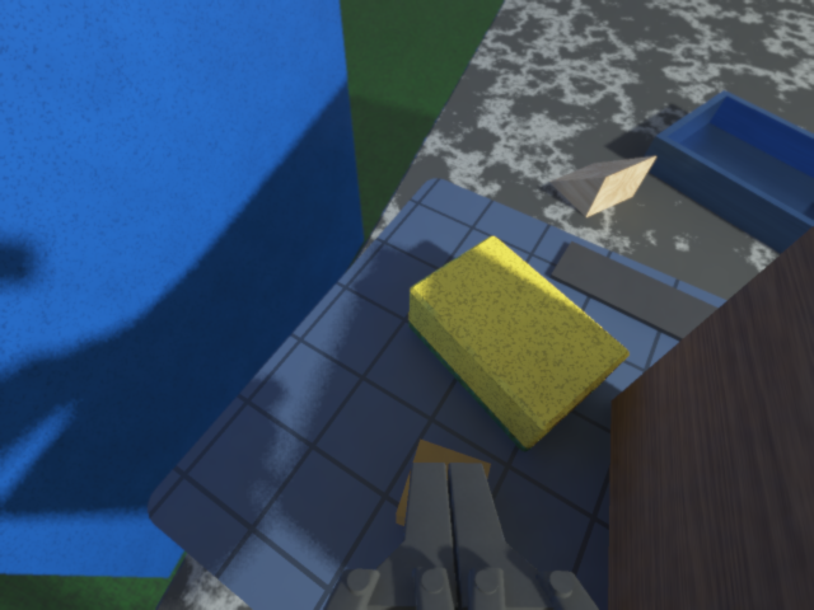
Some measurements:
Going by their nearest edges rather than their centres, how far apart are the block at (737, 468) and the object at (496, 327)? approximately 0.9 cm
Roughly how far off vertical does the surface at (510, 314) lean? approximately 90°
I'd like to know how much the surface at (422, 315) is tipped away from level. approximately 89°
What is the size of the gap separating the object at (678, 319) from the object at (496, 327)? approximately 3.1 cm
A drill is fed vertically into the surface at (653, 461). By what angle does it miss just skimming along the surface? approximately 0°
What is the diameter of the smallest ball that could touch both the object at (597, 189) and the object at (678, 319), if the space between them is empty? approximately 2.9 cm
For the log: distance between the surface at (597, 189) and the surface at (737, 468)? approximately 19.6 cm
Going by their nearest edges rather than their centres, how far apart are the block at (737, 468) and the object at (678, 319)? approximately 4.8 cm
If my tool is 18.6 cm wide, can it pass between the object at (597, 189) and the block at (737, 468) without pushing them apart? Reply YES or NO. NO
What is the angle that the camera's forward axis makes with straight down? approximately 33°
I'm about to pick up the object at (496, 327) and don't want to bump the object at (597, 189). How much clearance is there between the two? approximately 8.9 cm
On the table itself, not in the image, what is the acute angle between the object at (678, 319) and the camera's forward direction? approximately 58°
